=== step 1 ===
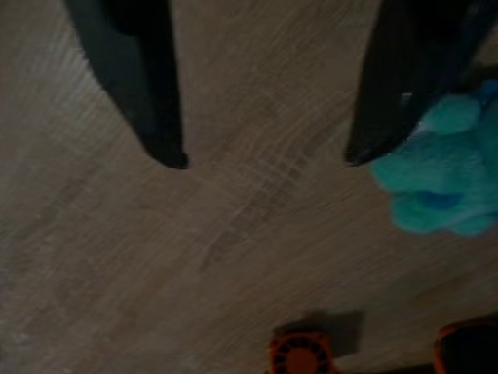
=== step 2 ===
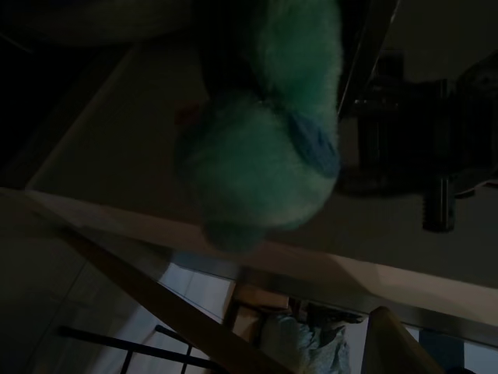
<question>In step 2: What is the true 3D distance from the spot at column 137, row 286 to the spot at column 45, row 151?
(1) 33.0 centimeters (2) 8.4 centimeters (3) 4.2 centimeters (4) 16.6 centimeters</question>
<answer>1</answer>
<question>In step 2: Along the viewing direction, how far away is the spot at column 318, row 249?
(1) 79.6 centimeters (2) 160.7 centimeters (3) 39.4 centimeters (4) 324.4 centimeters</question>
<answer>3</answer>
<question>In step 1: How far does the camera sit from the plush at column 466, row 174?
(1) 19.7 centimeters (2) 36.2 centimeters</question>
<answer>1</answer>
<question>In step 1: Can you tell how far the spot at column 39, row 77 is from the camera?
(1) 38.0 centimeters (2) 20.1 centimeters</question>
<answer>2</answer>
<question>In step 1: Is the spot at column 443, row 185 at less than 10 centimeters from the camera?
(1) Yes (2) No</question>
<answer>2</answer>
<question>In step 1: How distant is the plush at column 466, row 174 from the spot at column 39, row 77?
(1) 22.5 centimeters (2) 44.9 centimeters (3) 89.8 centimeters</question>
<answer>1</answer>
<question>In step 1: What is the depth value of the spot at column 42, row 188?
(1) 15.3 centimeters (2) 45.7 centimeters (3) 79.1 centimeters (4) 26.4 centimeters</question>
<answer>4</answer>
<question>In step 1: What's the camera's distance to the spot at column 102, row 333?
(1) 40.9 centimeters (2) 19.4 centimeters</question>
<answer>1</answer>
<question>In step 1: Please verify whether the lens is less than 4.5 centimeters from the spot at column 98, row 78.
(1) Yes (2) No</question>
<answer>2</answer>
